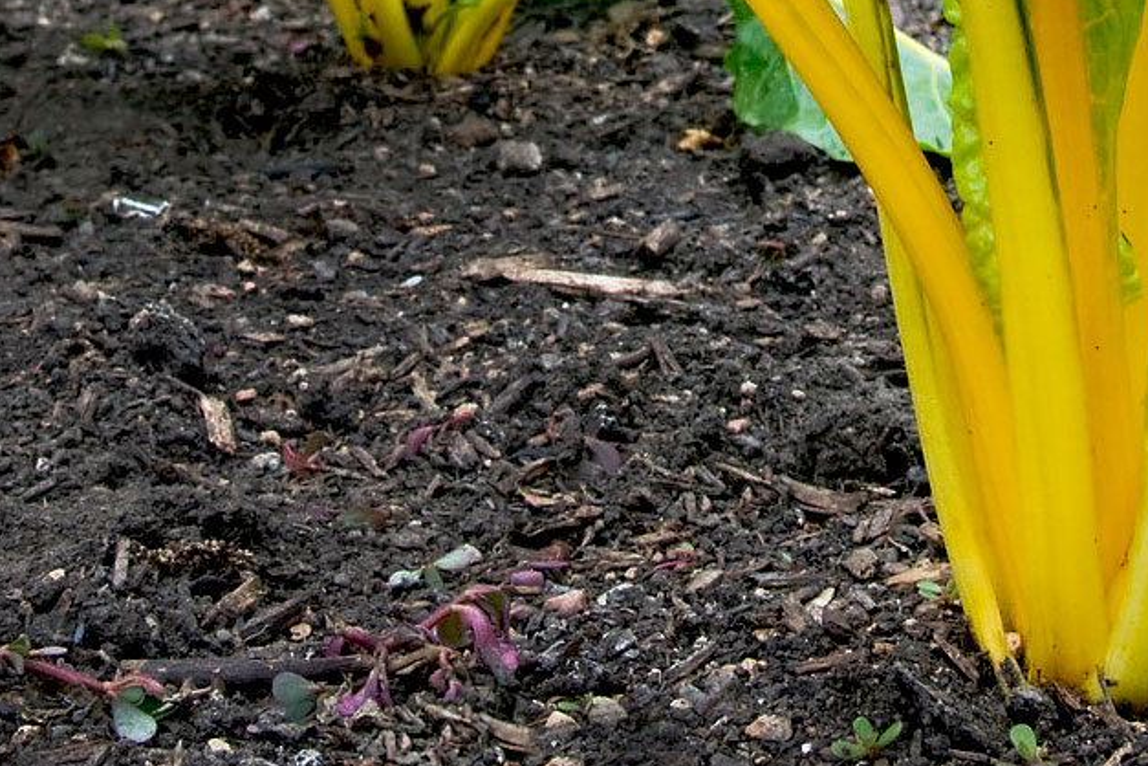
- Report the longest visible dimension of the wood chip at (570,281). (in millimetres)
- 61 millimetres.
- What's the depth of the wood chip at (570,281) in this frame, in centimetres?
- Approximately 73.1 centimetres.
